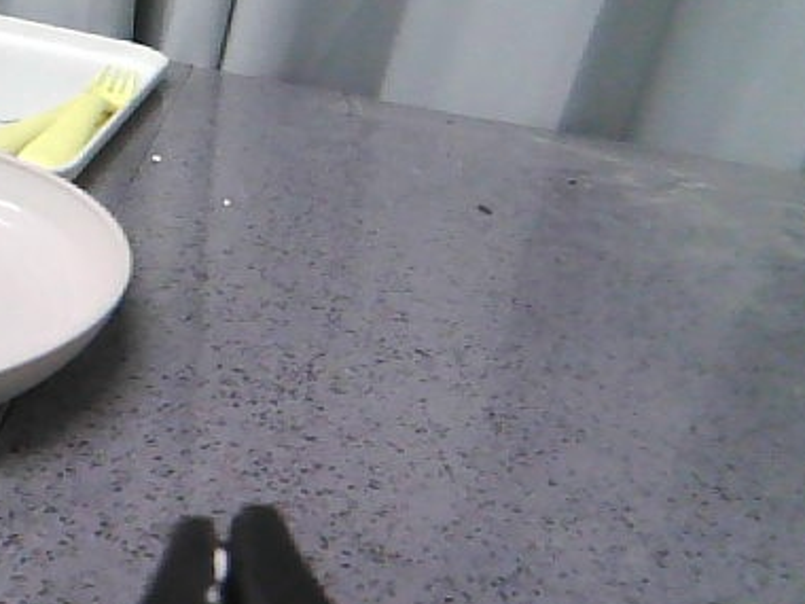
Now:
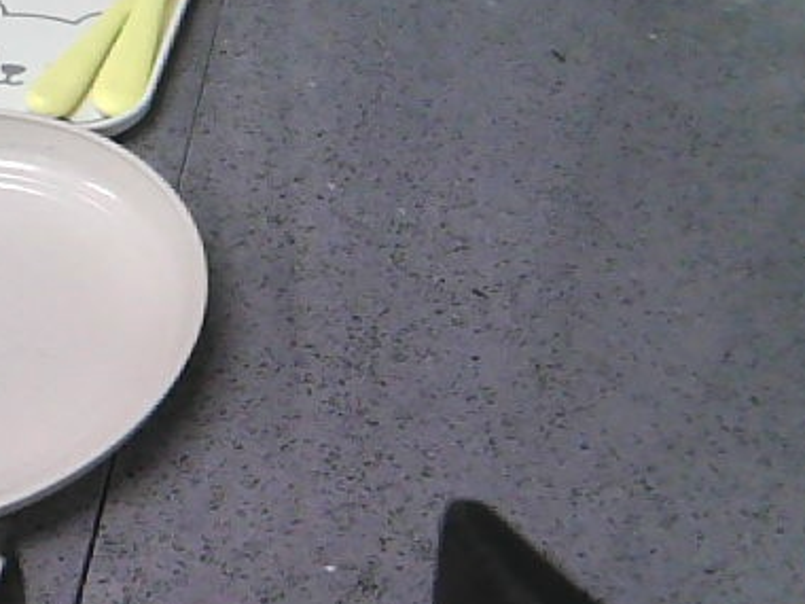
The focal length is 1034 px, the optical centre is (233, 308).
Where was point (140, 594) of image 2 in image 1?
[13, 559]
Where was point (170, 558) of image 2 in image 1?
[56, 529]
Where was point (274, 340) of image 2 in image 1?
[197, 361]
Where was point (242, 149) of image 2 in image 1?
[170, 225]
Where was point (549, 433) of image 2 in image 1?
[512, 467]
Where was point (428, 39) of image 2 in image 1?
[359, 183]
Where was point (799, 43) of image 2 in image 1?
[709, 232]
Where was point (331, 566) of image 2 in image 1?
hidden
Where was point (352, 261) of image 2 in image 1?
[286, 314]
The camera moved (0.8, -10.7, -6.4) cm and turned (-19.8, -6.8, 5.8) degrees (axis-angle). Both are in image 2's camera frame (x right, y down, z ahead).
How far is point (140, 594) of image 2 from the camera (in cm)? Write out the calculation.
Match in image 1: (13, 559)
Lens distortion: small
With the camera's turn undone = (13, 559) rotated by (19.8, 6.8, -5.8) degrees = (151, 209)
Parallax in y = 209 - 594 = -385 px
Pixels from centre = 209 - 308 = -99 px
Depth = (focal length * move down - pixels from centre * move ahead) / parallax = (1034 * (-10.7) - (-99) * (-6.4)) / (-385) = (-11063.8 - 633.6) / (-385) = -11697.4 / (-385) = 30.4 cm
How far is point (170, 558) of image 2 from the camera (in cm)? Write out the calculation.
Match in image 1: (56, 529)
Lens distortion: small
With the camera's turn undone = (56, 529) rotated by (19.8, 6.8, -5.8) degrees = (188, 177)
Parallax in y = 177 - 558 = -381 px
Pixels from centre = 177 - 308 = -131 px
Depth = (focal length * move down - pixels from centre * move ahead) / parallax = (1034 * (-10.7) - (-131) * (-6.4)) / (-381) = (-11063.8 - 838.4) / (-381) = -11902.2 / (-381) = 31.2 cm
